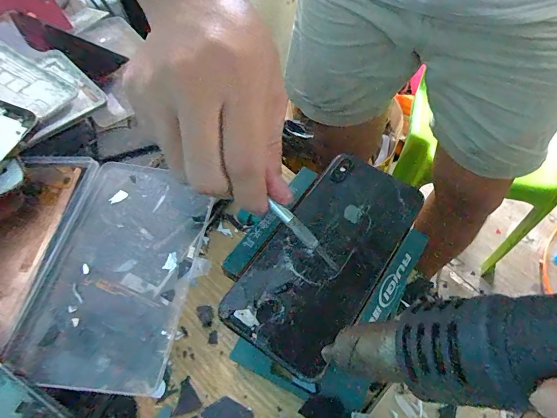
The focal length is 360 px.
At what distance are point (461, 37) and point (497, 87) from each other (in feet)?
0.253

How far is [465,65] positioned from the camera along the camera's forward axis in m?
0.427

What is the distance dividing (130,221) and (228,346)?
13.8cm

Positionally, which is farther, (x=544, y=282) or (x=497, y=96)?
(x=544, y=282)

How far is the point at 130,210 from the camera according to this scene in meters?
0.328

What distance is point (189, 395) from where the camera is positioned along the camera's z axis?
0.261 metres

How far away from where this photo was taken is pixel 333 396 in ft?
0.806

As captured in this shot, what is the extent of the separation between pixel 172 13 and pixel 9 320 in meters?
0.235

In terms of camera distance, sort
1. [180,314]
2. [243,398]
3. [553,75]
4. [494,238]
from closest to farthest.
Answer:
[243,398] < [180,314] < [553,75] < [494,238]

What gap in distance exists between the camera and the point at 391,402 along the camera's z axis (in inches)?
9.54

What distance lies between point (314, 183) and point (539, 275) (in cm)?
107.6

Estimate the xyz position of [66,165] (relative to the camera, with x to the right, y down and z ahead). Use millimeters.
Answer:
(-180, -38, 324)

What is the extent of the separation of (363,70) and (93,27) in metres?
0.359

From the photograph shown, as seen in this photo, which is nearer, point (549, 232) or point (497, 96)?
point (497, 96)

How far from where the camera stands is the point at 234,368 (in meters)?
0.268

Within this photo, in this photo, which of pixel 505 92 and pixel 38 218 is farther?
pixel 505 92

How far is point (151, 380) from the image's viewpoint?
0.882ft

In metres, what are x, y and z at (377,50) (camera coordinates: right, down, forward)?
(0.138, -0.219, 0.484)

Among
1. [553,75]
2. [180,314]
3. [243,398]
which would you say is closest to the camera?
[243,398]

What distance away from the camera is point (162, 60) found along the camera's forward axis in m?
0.182

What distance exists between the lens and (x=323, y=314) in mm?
256

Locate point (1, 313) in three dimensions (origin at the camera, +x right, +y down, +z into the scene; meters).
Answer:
(-0.192, 0.073, 0.268)

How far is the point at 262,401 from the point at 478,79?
0.435 meters
